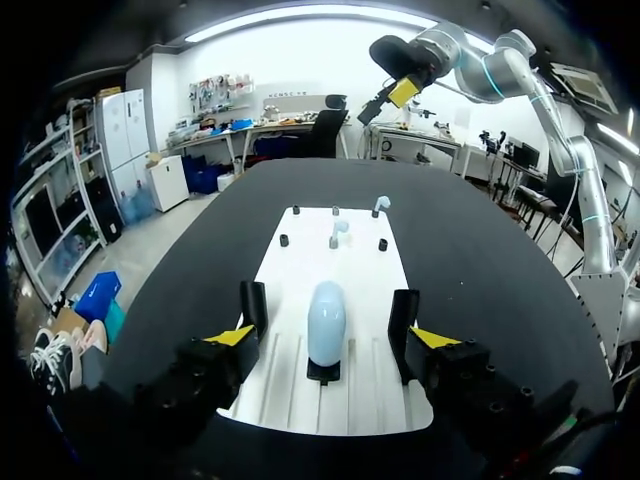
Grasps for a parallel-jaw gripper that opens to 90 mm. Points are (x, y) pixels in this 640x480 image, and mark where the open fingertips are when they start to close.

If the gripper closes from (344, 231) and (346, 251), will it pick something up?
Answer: Yes

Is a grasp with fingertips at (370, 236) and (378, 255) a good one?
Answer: No

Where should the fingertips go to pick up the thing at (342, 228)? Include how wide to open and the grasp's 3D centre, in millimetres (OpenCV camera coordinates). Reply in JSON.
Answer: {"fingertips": [[318, 237], [359, 245]], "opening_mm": 51, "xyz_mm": [4, -12, 251]}

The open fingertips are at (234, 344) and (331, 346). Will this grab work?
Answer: No

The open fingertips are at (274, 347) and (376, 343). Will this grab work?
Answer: Yes

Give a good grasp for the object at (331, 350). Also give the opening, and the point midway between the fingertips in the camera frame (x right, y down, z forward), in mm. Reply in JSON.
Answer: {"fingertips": [[293, 333], [358, 337]], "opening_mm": 44, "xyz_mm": [-6, 56, 133]}

